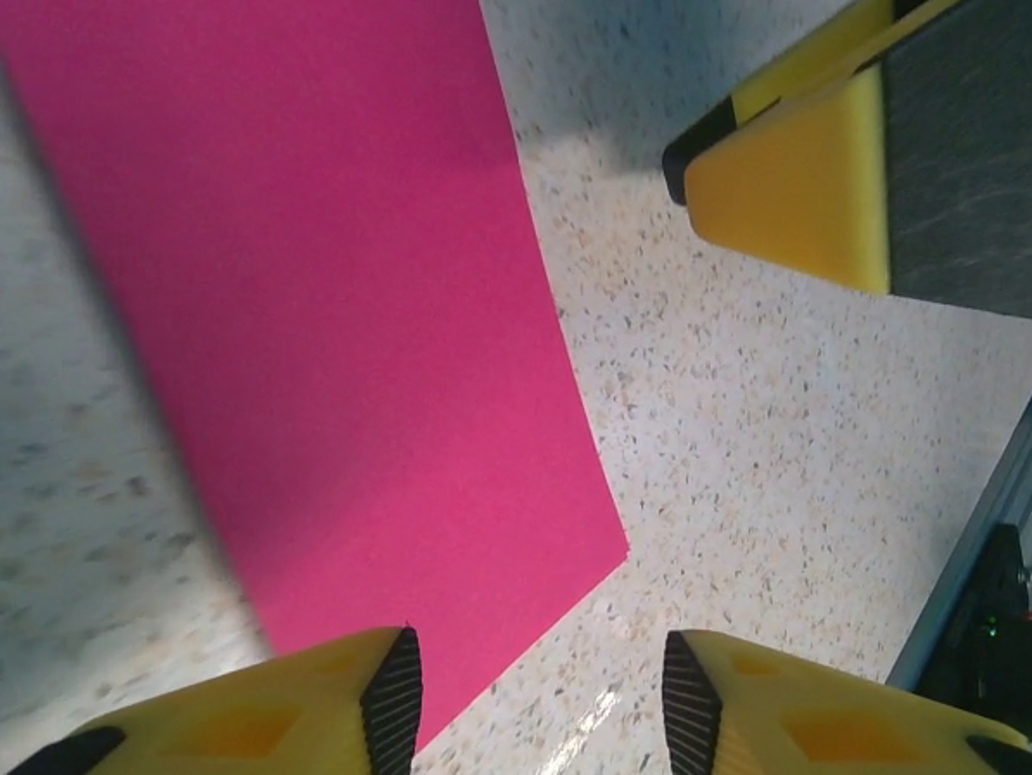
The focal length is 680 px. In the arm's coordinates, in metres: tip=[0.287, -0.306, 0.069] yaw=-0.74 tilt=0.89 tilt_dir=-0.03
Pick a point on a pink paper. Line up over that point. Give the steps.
Pink paper: pixel (287, 177)
Where the gripper would land: (350, 595)
Gap right in the picture ≈ -0.016 m
Gap up in the picture ≈ 0.081 m
Picture right, in the arm's axes = (cos(yaw), sin(yaw)) = (cos(-0.74), sin(-0.74)) = (0.738, -0.674)
Picture up, in the arm's axes = (-sin(yaw), cos(yaw)) = (0.674, 0.738)
Move = gap right × picture right + gap up × picture up = -0.016 × (0.738, -0.674) + 0.081 × (0.674, 0.738) = (0.043, 0.071) m
Goal = tip + move = (0.287, -0.306) + (0.043, 0.071) = (0.330, -0.235) m
Length of the move = √(0.043² + 0.071²) = 0.083 m
Already lined up (within 0.02 m)? 0.083 ≥ 0.02, so no
